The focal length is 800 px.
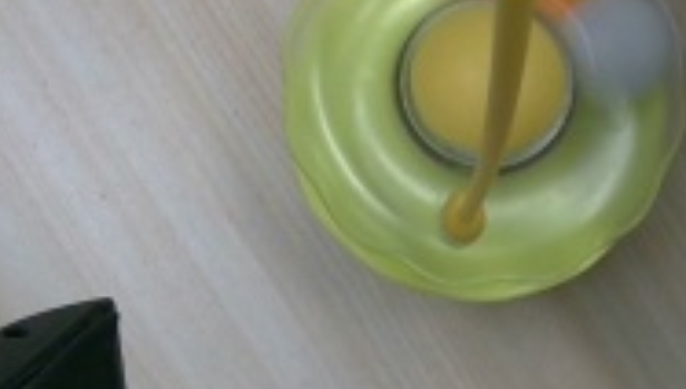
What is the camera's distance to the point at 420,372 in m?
0.21

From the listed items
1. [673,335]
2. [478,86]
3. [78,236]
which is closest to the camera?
[478,86]

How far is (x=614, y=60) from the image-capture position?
0.16 m

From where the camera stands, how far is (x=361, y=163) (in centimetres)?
16.7

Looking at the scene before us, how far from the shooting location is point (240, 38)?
22.8cm

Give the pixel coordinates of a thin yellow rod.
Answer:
[511, 20]

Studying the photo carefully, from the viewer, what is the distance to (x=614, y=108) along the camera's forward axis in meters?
0.16

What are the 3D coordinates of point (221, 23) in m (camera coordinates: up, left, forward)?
(0.046, 0.032, 0.229)

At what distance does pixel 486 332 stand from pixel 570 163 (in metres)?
0.07

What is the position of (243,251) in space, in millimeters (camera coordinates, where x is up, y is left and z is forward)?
(-16, 26, 221)

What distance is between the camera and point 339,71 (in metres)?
0.17

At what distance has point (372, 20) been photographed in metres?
0.17

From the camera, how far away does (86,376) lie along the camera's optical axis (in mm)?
85

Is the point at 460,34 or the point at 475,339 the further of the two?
the point at 475,339

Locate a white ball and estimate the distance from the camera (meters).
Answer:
[621,38], 0.164 meters

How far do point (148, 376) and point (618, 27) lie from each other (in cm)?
14.9

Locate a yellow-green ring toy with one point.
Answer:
[482,111]

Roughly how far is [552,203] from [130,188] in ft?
0.39

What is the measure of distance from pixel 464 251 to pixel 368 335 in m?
0.06

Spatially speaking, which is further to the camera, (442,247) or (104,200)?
(104,200)
